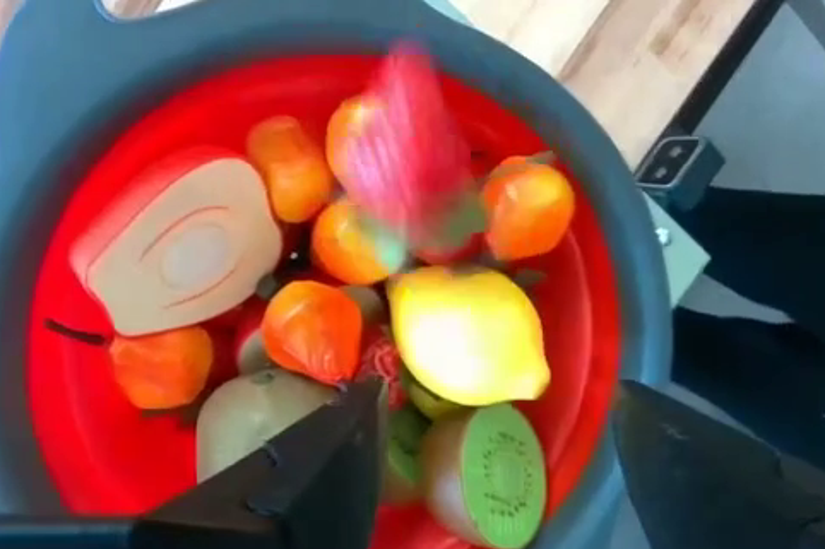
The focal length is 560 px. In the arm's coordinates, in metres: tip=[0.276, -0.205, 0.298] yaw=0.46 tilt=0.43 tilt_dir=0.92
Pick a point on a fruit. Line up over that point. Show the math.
Fruit: at (461, 334)
Spot straight below the gripper: (393, 338)
Error right in the picture ≈ 0.015 m
Error up in the picture ≈ 0.004 m
Picture right, in the arm's axes = (cos(yaw), sin(yaw)) = (cos(0.46), sin(0.46)) = (0.896, 0.444)
Picture up, in the arm's axes = (-sin(yaw), cos(yaw)) = (-0.444, 0.896)
Move = error right × picture right + error up × picture up = 0.015 × (0.896, 0.444) + 0.004 × (-0.444, 0.896) = (0.012, 0.010) m
Target = tip + move = (0.276, -0.205) + (0.012, 0.010) = (0.288, -0.195) m
Distance to move = √(0.012² + 0.010²) = 0.016 m
Lined up already (within 0.02 m)? 0.016 < 0.02, so yes
